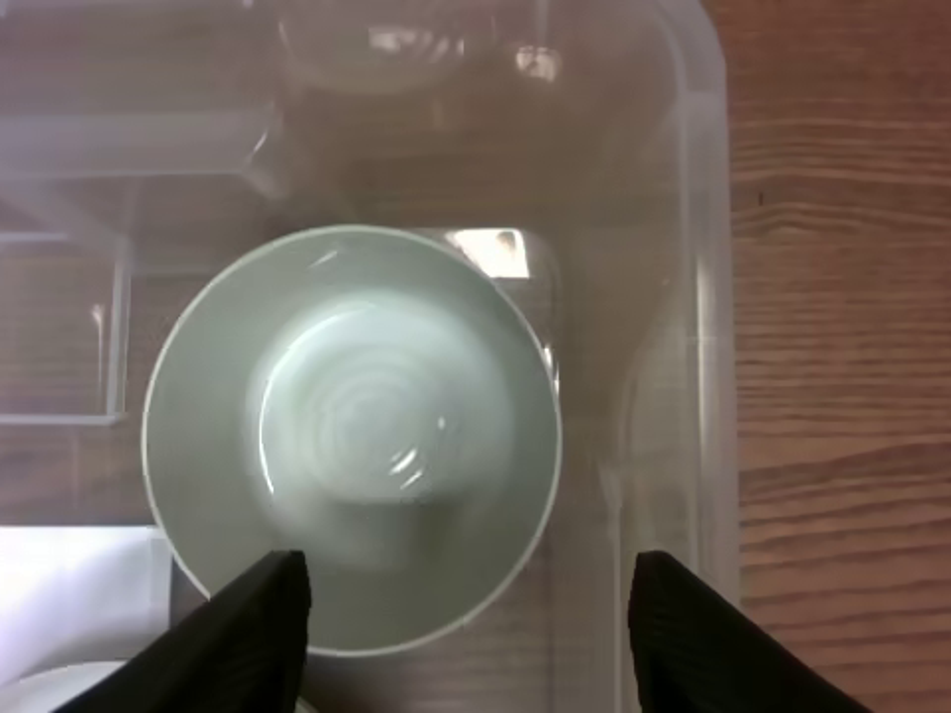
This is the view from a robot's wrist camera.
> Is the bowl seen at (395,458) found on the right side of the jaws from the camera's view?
No.
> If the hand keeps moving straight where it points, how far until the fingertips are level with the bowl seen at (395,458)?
Roughly 12 cm.
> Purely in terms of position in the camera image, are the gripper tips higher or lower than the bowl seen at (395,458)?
Lower.
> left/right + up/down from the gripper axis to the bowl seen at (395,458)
2 cm to the left, 6 cm down.
